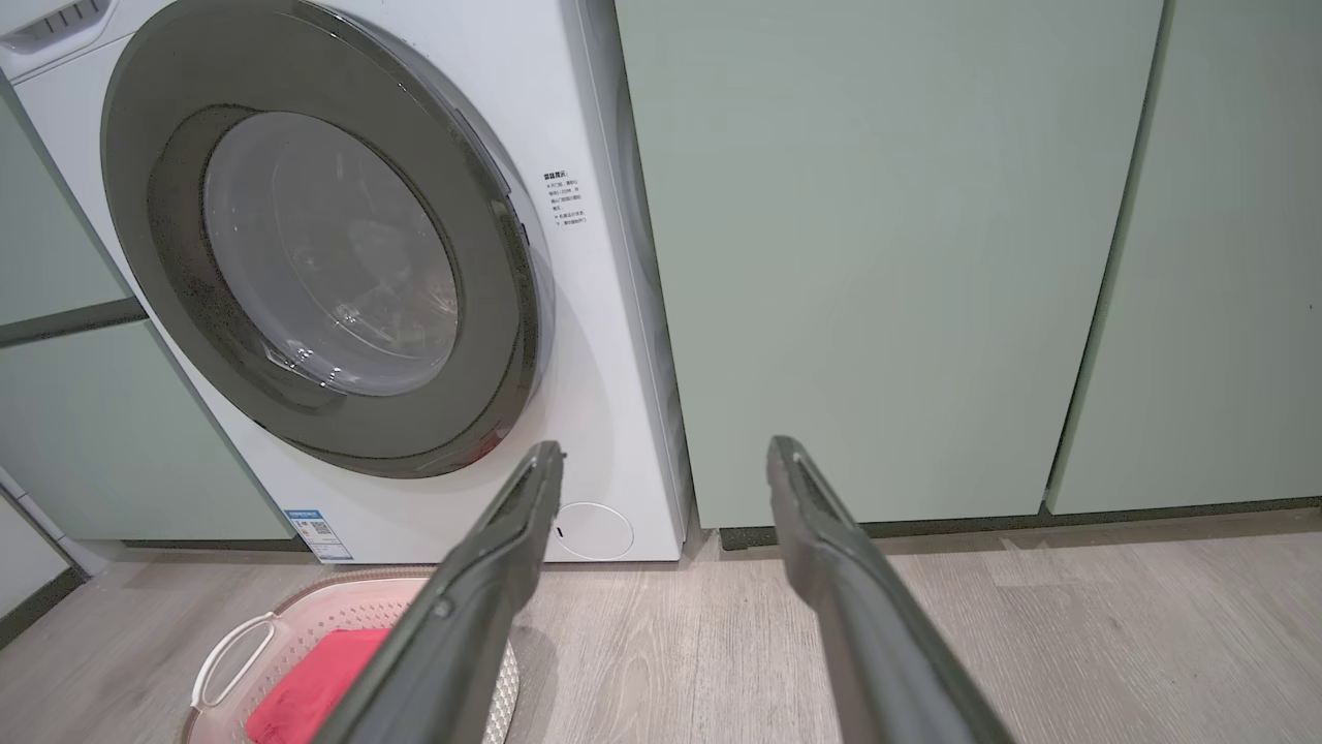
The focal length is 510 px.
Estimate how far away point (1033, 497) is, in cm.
60.1
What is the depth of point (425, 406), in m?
0.58
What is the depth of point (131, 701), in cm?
67.6
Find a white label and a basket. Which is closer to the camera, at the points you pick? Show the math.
White label: pixel (562, 184), depth ≈ 46.1 cm
Basket: pixel (359, 600), depth ≈ 60.8 cm
Compare the depths: 46.1 < 60.8
Closer: white label
